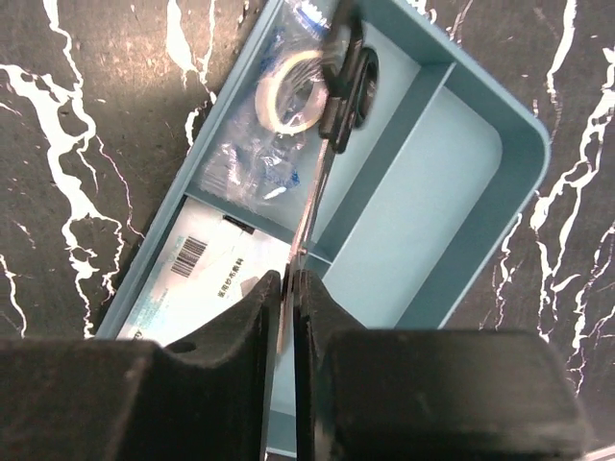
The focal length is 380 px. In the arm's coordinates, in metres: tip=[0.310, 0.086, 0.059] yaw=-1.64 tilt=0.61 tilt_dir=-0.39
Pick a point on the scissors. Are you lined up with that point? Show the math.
Scissors: at (338, 101)
Spot straight below the gripper: (271, 244)
Error right in the image ≈ 0.027 m
Error up in the image ≈ 0.066 m
Image right, in the arm's axes = (cos(yaw), sin(yaw)) = (cos(-1.64), sin(-1.64)) = (-0.069, -0.998)
Image up, in the arm's axes = (-sin(yaw), cos(yaw)) = (0.998, -0.069)
Move = error right · image right + error up · image up = 0.027 · (-0.069, -0.998) + 0.066 · (0.998, -0.069) = (0.064, -0.032) m
New position = tip + move = (0.310, 0.086) + (0.064, -0.032) = (0.374, 0.054) m
Length of the move = √(0.064² + (-0.032)²) = 0.072 m
Lined up (within 0.02 m)? 0.072 ≥ 0.02, so no
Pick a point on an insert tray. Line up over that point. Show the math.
Insert tray: at (452, 126)
Spot straight below the gripper: (271, 244)
Error right in the image ≈ 0.096 m
Error up in the image ≈ 0.056 m
Image right, in the arm's axes = (cos(yaw), sin(yaw)) = (cos(-1.64), sin(-1.64)) = (-0.069, -0.998)
Image up, in the arm's axes = (-sin(yaw), cos(yaw)) = (0.998, -0.069)
Move = error right · image right + error up · image up = 0.096 · (-0.069, -0.998) + 0.056 · (0.998, -0.069) = (0.049, -0.100) m
New position = tip + move = (0.310, 0.086) + (0.049, -0.100) = (0.359, -0.014) m
Length of the move = √(0.049² + (-0.100)²) = 0.111 m
Lined up before moving (within 0.02 m)? 0.111 ≥ 0.02, so no
